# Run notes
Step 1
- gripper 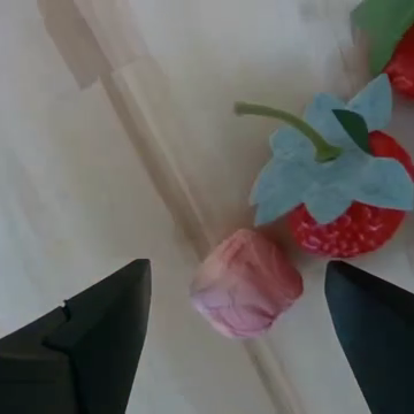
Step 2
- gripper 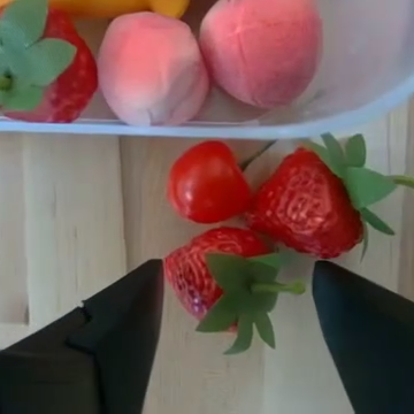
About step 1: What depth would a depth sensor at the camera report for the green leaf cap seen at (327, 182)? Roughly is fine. I'd say 81 millimeters.
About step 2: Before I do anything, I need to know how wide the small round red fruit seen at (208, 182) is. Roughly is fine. Best guess: 22 millimeters.
